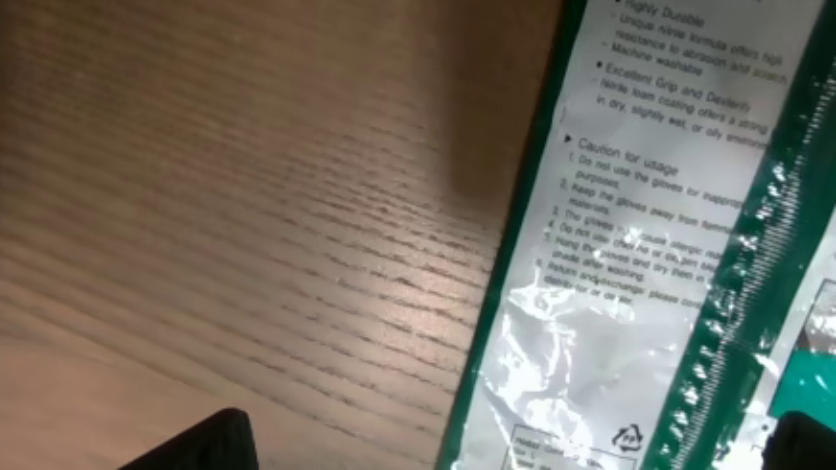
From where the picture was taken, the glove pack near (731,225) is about 5.9 inches away.
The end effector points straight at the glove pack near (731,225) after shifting 2.2 inches right and 0.3 inches up.
